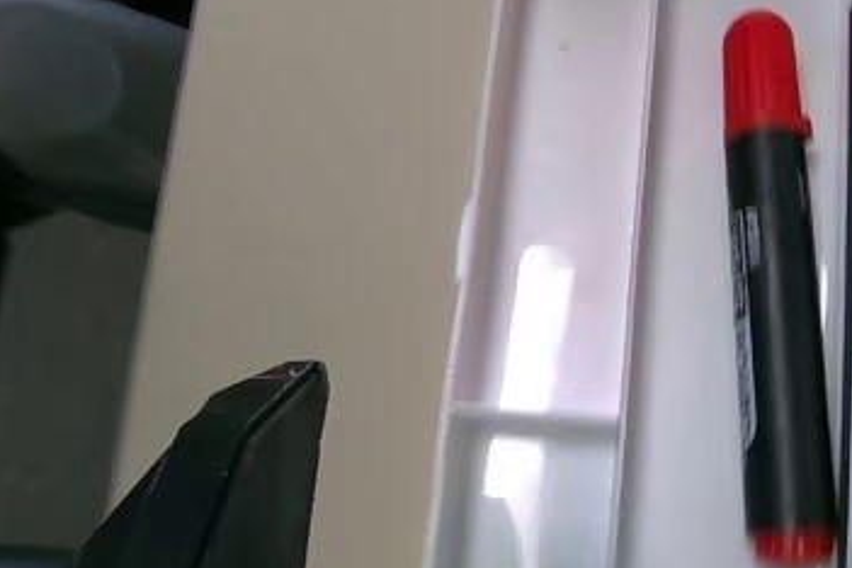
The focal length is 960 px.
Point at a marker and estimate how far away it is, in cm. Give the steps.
Position in the image: (790, 474)
Edges: (734, 293), (816, 287)
Size in pixels = √((816 − 734)² + (293 − 287)²) = 82 px
Real size ≈ 1.7 cm
Distance = focal length × real size ÷ size in pixels = 960 × 1.7 ÷ 82 = 19.9 cm
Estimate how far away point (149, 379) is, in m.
0.226
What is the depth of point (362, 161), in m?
0.235
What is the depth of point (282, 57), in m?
0.245
